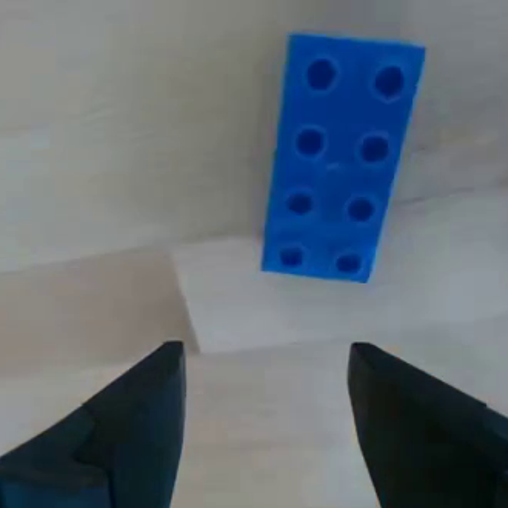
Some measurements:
Operator: More than 10 millimeters wide: is that true of the long blue studded plastic brick?
Robot: yep
Operator: How long is it, the long blue studded plastic brick?
Robot: approx. 62 millimeters
Operator: Where along the depth axis is the long blue studded plastic brick, counting from the camera?
Robot: approx. 125 millimeters
